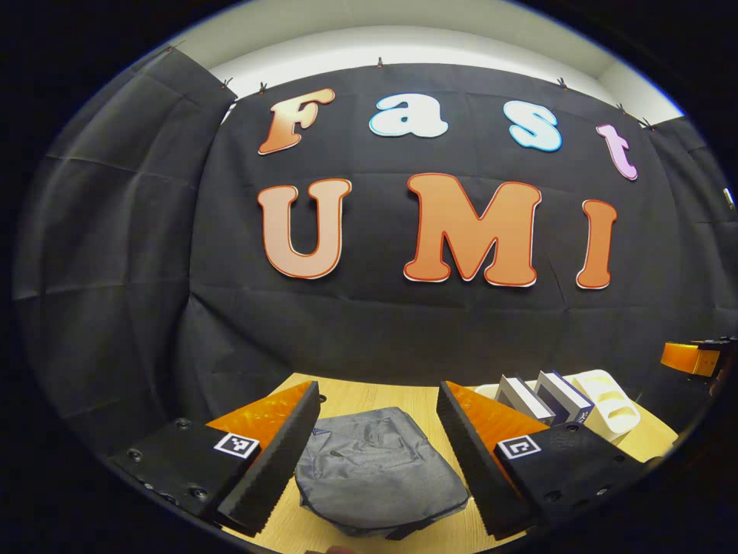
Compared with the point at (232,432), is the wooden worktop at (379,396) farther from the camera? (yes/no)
yes
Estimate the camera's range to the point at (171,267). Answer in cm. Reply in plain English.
Looks like 64.6 cm.
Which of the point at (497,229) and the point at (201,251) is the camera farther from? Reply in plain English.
I'd go with the point at (201,251).
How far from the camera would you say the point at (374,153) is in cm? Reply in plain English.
59.1 cm from the camera.
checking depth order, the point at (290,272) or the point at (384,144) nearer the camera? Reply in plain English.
It looks like the point at (384,144) is nearer.
